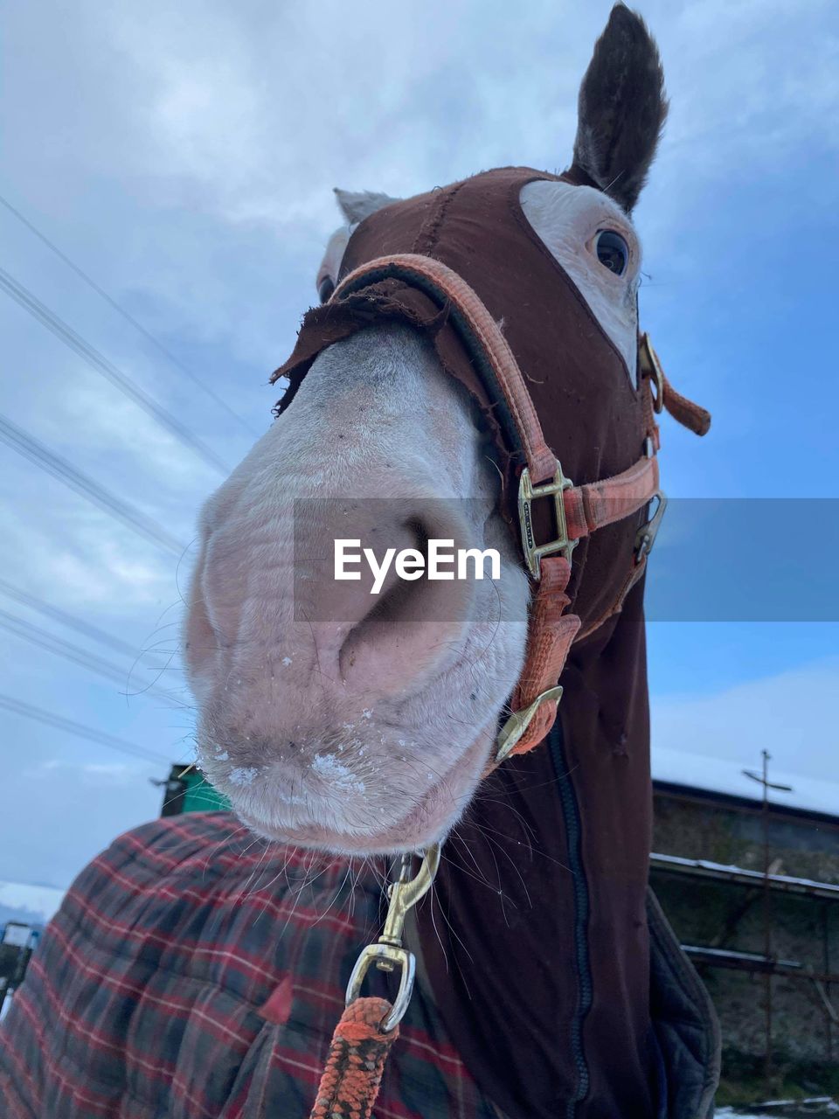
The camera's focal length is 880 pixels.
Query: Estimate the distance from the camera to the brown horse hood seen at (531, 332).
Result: Judging by eye, the brown horse hood seen at (531, 332) is 61.4 centimeters from the camera.
